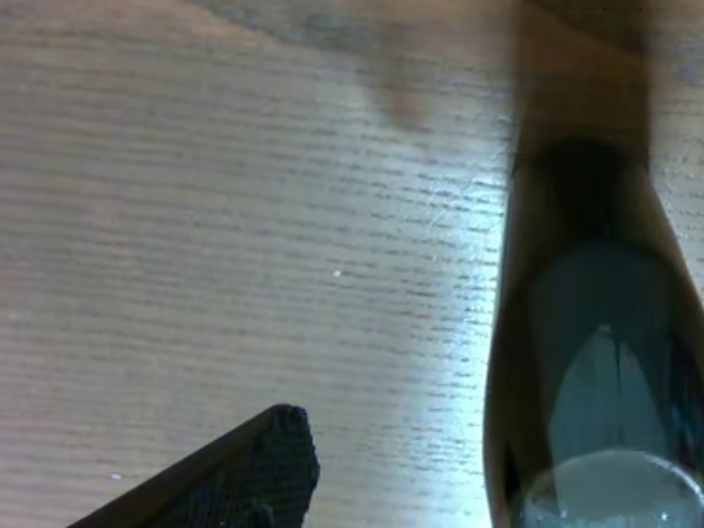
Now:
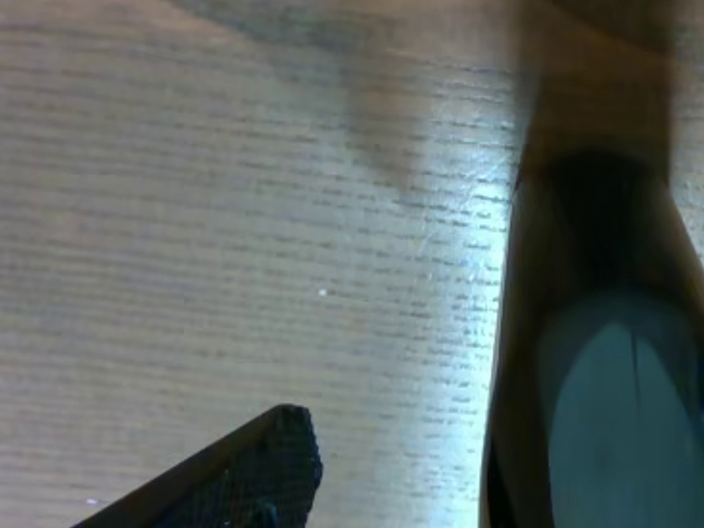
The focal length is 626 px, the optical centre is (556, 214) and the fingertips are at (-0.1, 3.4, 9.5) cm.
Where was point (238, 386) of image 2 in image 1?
[258, 364]
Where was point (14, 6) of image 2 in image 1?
[72, 14]
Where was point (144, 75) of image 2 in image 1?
[184, 75]
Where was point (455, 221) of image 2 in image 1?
[458, 206]
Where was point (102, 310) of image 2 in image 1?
[136, 290]
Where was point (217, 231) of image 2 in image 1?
[243, 216]
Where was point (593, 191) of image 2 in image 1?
[580, 173]
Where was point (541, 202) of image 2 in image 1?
[535, 184]
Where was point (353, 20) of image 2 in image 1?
[370, 25]
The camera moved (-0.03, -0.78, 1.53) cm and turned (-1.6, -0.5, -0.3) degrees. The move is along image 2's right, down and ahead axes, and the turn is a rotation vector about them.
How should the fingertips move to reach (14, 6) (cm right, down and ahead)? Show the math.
Match in image 1: (72, 14)
Lens distortion: small
With the camera's turn undone = (72, 14) rotated by (1.6, 0.5, 0.3) degrees = (77, -7)
Parallax in x = 77 - 14 = 63 px
Pixels from centre = 77 - 556 = -479 px
Depth = (focal length · move right - pixels from centre · move ahead) / parallax = (626 · (-0.03) - (-479) · 1.53) / 63 = (-18.78 - (-732.87)) / 63 = 714.09 / 63 = 11.3 cm
Right of the camera = (x - centre x) · depth / focal length = (14 - 556) · 11.3 / 626 = -9.8 cm
Down from the camera = (y - centre y) · depth / focal length = (6 - 214) · 11.3 / 626 = -3.8 cm
Offset = (right, down, depth) - fingertips = (-9.8, -3.8, 11.3) - (-0.1, 3.4, 9.5) = (-9.7, -7.2, 1.8) cm
If I closed now, would that point be between the fingertips? no
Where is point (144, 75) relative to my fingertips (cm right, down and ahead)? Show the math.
Match in image 1: (184, 75)
Lens distortion: small
With the camera's turn undone = (184, 75) rotated by (1.6, 0.5, 0.3) degrees = (190, 55)
Parallax in x = 190 - 144 = 46 px
Pixels from centre = 190 - 556 = -366 px
Depth = (focal length · move right - pixels from centre · move ahead) / parallax = (626 · (-0.03) - (-366) · 1.53) / 46 = (-18.78 - (-559.98)) / 46 = 541.2 / 46 = 11.8 cm
Right of the camera = (x - centre x) · depth / focal length = (144 - 556) · 11.8 / 626 = -7.8 cm
Down from the camera = (y - centre y) · depth / focal length = (75 - 214) · 11.8 / 626 = -2.6 cm
Offset = (right, down, depth) - fingertips = (-7.8, -2.6, 11.8) - (-0.1, 3.4, 9.5) = (-7.7, -6.0, 2.3) cm
If I closed now, would that point be between the fingertips? no
